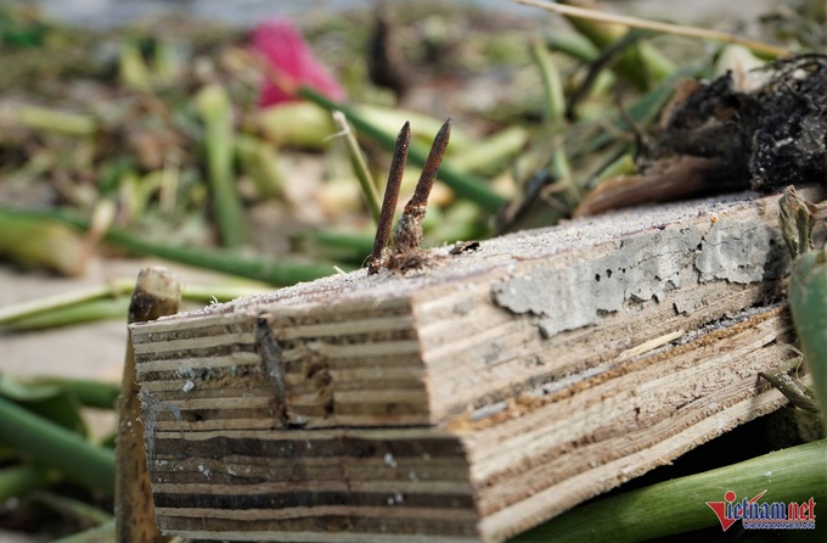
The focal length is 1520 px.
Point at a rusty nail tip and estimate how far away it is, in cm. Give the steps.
Pixel: (391, 196)
Opposite edges: (372, 274), (408, 121)
Apparent size = sqrt((408 - 372)**2 + (274 - 121)**2) = 157 px
Actual size ~ 2.7 cm
Distance = focal length * actual size / apparent size = 1520 * 2.7 / 157 = 26.1 cm
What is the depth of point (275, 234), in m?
0.676
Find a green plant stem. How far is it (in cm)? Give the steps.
Pixel: (415, 155)
Opposite edges: (301, 87), (505, 203)
Apparent size = sqrt((505 - 301)**2 + (203 - 87)**2) = 235 px
Actual size ~ 6.9 cm
Distance = focal length * actual size / apparent size = 1520 * 6.9 / 235 = 44.6 cm
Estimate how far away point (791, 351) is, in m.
0.287
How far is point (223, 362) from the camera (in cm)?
25.0
